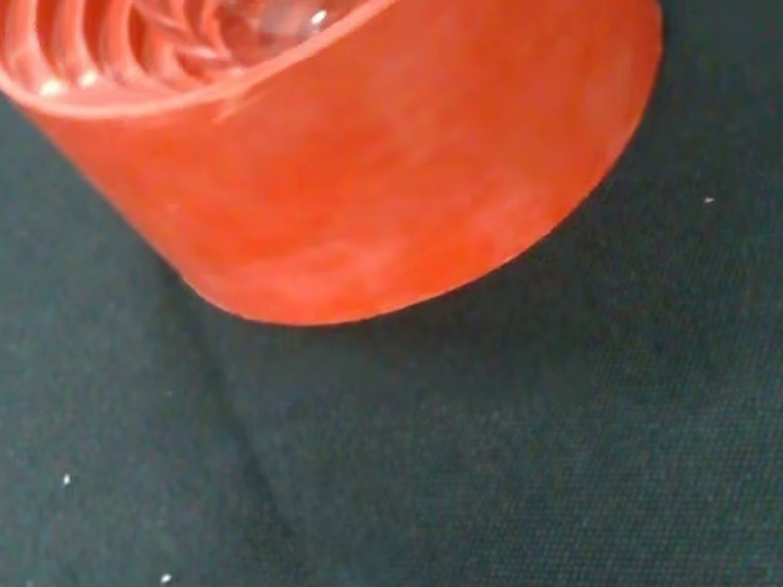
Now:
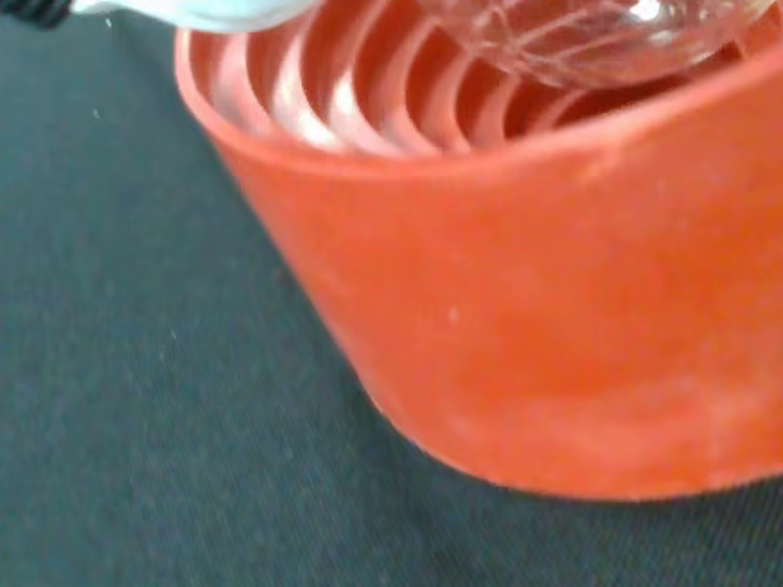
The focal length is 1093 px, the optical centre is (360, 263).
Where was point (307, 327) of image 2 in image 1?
hidden
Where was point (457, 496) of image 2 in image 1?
[223, 330]
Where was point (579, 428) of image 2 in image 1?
[280, 278]
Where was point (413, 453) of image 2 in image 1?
[197, 301]
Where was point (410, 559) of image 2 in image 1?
[187, 376]
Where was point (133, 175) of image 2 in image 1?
hidden
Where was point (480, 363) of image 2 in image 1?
[203, 238]
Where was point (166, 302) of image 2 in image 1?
[27, 190]
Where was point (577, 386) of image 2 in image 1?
[268, 251]
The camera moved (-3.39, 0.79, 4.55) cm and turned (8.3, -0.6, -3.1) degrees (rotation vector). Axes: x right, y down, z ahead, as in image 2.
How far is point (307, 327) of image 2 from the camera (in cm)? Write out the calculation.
In image 1: hidden, so can't triangulate
Depth ≈ 16.3 cm
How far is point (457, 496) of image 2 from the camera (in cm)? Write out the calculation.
In image 1: (223, 330)
Lens distortion: small
Corrected for the turn = (223, 330) rotated by (-8.3, 0.6, 3.1) degrees = (224, 484)
Disparity in x = 224 - 457 = -233 px
Pixels from centre = 224 - 360 = -136 px
Depth = (focal length · move right - pixels from centre · move ahead) / disparity = (1093 · (-3.39) - (-136) · 4.55) / (-233) = (-3705.27 - (-618.8)) / (-233) = -3086.47 / (-233) = 13.2 cm
